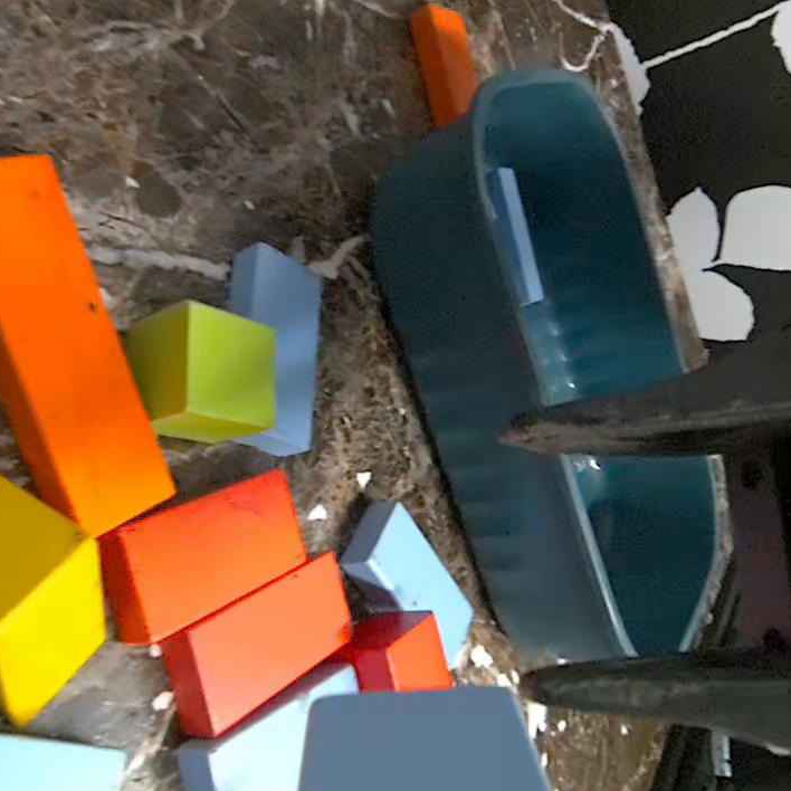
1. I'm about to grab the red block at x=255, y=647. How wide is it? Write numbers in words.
three centimetres
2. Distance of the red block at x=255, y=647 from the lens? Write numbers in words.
twenty-two centimetres
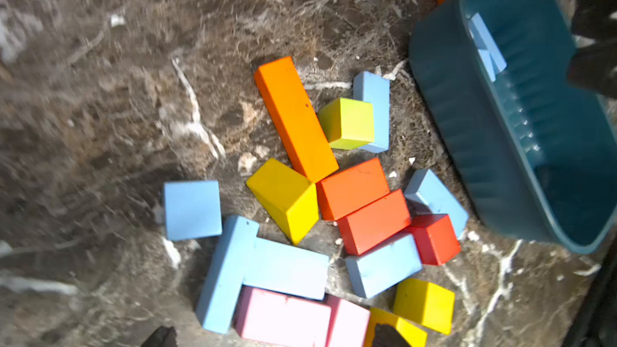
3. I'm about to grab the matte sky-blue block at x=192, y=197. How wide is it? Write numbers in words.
three centimetres
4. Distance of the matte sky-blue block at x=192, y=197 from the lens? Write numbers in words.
sixteen centimetres
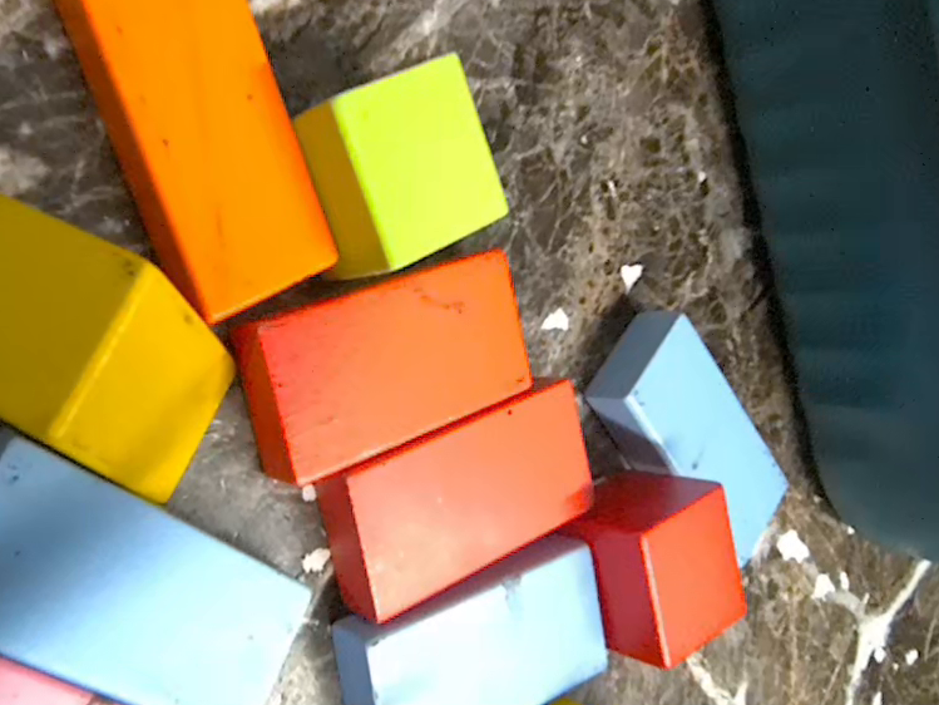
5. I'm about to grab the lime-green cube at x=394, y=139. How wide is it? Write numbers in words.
three centimetres
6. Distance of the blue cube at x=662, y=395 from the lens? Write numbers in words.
twenty centimetres
